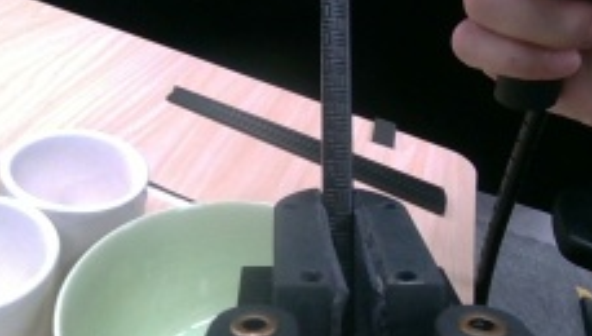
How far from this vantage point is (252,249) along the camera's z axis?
244 mm

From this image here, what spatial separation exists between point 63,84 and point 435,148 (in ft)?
1.063

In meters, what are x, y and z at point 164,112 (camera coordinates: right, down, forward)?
(-0.105, -0.044, 0.445)

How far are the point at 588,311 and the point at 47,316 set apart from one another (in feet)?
5.147

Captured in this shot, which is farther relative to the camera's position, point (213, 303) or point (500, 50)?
point (213, 303)

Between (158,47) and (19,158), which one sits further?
(158,47)

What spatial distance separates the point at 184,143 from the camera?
0.416m

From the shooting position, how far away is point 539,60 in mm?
201

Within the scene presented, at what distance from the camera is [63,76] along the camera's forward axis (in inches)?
17.78

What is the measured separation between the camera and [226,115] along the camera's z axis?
1.524ft

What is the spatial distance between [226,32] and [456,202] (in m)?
0.825

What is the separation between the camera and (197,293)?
9.46 inches

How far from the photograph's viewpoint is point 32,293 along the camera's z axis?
19.3cm

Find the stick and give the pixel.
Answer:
(334, 47)

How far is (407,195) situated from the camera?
17.13 inches

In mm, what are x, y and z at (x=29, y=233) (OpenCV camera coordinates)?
(-107, 27, 221)

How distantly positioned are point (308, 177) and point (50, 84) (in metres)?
0.215

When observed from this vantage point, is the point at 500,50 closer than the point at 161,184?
Yes
